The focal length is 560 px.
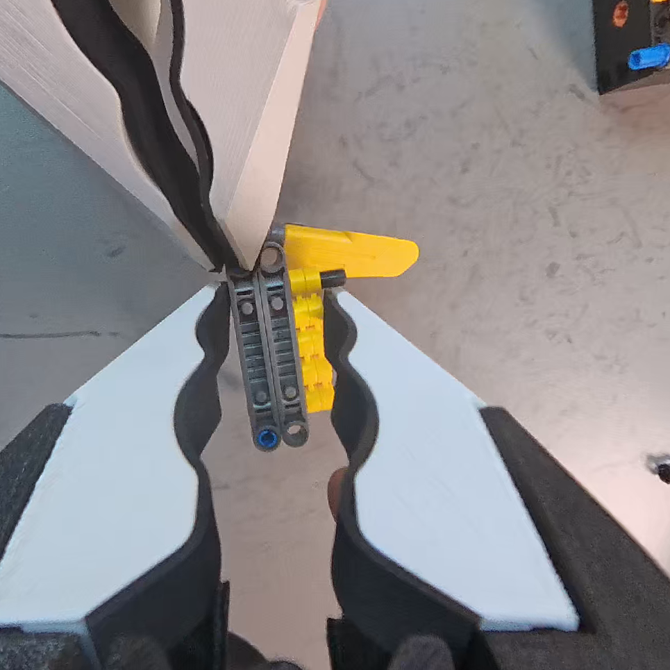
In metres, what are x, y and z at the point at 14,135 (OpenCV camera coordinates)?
(-0.097, -0.059, 0.159)

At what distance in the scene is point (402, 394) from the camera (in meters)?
0.098

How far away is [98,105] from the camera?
98mm

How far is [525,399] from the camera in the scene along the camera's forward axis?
206mm

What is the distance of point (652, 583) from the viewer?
7.0 centimetres

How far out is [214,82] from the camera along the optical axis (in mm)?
94

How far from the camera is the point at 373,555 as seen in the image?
2.75 inches

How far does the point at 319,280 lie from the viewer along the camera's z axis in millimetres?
145

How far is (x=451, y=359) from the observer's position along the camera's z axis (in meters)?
0.198

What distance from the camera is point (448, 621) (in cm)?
6.5
